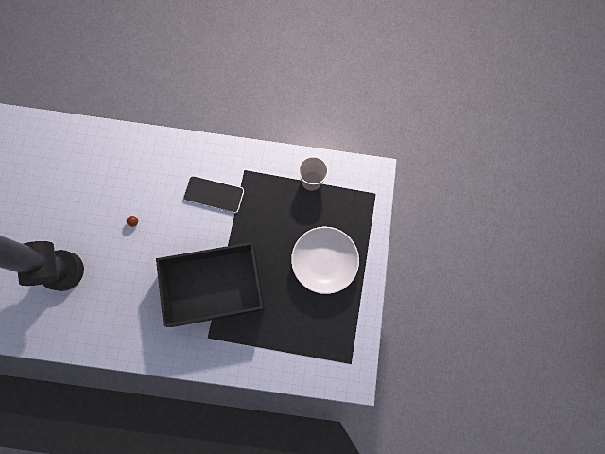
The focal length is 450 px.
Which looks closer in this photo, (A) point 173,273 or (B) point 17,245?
(B) point 17,245

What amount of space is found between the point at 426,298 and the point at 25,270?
139.0 cm

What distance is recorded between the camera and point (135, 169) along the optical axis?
1.206 m

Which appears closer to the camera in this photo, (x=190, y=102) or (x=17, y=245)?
(x=17, y=245)

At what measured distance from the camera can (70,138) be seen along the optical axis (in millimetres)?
1220

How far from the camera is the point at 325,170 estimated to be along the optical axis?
115.1 centimetres

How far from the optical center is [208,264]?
1151 mm

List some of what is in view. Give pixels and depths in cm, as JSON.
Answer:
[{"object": "bin", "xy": [209, 285], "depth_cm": 113.9}, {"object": "phone", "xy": [214, 194], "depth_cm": 118.9}, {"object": "bowl", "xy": [325, 260], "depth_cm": 116.3}, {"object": "cup", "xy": [313, 172], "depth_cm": 121.7}]

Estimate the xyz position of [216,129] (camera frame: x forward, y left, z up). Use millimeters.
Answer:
(1935, 368, 420)

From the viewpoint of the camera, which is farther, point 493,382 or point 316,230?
point 493,382

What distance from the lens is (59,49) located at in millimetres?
1995

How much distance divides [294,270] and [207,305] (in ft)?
0.773

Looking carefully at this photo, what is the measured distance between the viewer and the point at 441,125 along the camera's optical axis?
6.487 ft

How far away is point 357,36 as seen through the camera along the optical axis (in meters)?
2.065

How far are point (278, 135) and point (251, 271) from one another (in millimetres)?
937

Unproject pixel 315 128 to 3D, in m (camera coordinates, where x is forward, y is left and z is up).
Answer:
(1.952, -0.055, 0.428)

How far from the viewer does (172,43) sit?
79.61 inches

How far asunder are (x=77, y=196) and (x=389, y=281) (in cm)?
117.2
